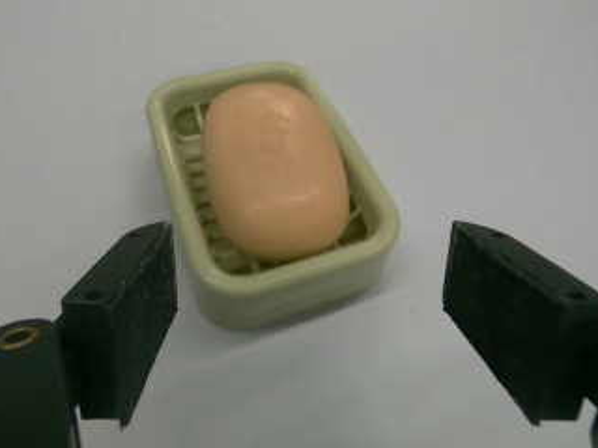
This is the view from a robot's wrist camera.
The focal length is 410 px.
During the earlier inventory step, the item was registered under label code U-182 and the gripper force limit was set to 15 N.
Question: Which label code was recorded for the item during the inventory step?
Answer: The recorded label code was U-182.

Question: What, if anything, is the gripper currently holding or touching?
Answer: Nothing at present.

Question: From this vantage point, how far off is pixel (410, 215)? Use inches. Just the number.
Answer: 8

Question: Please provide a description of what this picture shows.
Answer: The picture shows a peach-coloured bar of soap resting in a pale green soap dish on a plain light surface, with two dark gripper fingers at the lower edges.

Question: please estimate depth for pixel (527, 215)
Use inches. Just the number.
Answer: 8

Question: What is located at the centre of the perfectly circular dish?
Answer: The dish is rectangular, not circular.

Question: Pixel (415, 417) is how far from the camera? Use inches. Just the number.
Answer: 6

